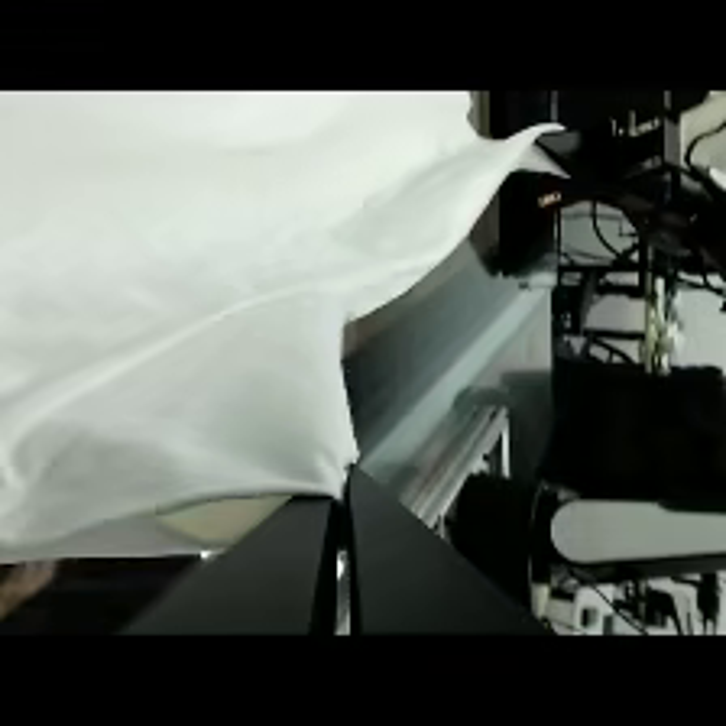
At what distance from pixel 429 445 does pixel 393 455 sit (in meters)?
0.086

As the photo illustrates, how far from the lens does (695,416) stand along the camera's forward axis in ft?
5.785

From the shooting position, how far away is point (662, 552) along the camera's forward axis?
630 millimetres

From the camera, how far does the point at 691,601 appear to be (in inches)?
110.93

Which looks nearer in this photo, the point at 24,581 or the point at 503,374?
the point at 24,581

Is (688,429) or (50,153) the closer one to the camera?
(50,153)

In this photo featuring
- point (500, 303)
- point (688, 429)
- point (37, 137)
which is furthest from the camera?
point (688, 429)

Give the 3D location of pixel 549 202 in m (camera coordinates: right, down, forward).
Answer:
(0.233, -0.191, 0.859)

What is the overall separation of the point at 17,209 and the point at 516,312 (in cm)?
76.7

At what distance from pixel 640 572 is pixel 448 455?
0.650 ft

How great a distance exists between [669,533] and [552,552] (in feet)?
0.330

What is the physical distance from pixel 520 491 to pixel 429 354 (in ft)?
0.497

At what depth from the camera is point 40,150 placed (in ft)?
0.916

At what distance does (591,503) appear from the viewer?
66.3cm

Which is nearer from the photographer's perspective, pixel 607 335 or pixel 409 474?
pixel 409 474

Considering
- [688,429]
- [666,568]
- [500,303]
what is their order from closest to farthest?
1. [666,568]
2. [500,303]
3. [688,429]

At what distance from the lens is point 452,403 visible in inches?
29.82

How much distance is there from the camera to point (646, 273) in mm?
2476

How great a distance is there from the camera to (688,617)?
9.110 ft

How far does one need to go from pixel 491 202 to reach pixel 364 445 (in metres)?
0.366

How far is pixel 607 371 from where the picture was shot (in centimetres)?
184.6

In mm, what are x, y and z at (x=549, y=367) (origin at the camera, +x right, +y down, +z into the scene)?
(320, -11, 1178)

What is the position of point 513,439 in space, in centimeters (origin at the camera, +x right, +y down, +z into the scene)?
(22.3, 8.1, 99.0)
